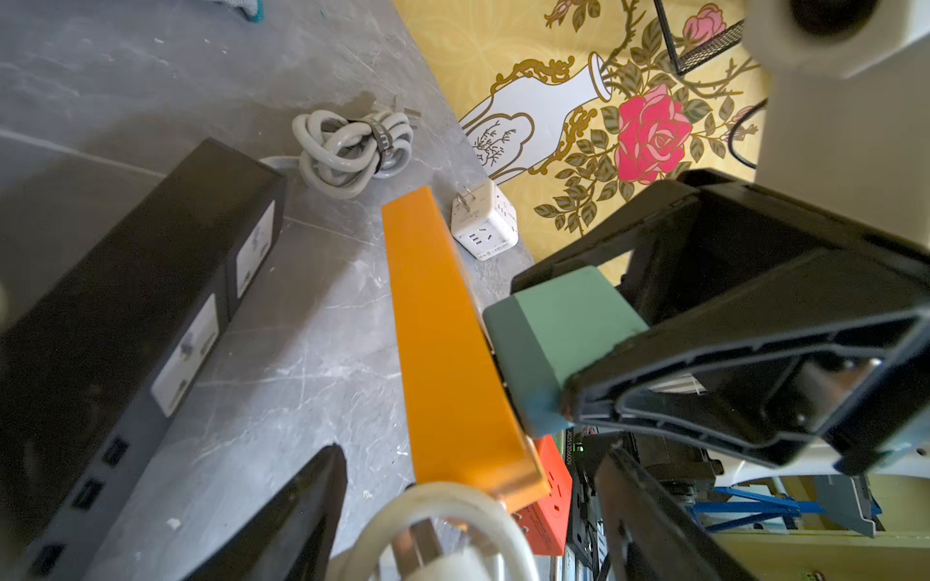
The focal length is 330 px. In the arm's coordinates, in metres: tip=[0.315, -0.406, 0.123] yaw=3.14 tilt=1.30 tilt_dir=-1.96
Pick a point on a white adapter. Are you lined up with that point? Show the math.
White adapter: at (482, 226)
Where the gripper would land if lowered straight down: (468, 465)
Offset right in the picture ≈ 0.121 m
Offset up in the picture ≈ 0.233 m
Picture right, in the arm's axes = (cos(yaw), sin(yaw)) = (cos(3.14), sin(3.14)) = (-1.000, 0.002)
Picture up, in the arm's axes = (-sin(yaw), cos(yaw)) = (-0.002, -1.000)
Move = offset right × picture right + offset up × picture up = 0.121 × (-1.000, 0.002) + 0.233 × (-0.002, -1.000) = (-0.121, -0.233) m
Target = tip + move = (0.315, -0.406) + (-0.121, -0.233) = (0.194, -0.639) m
Length of the move = √((-0.121)² + (-0.233)²) = 0.263 m
Lined up (within 0.02 m)? 0.263 ≥ 0.02, so no
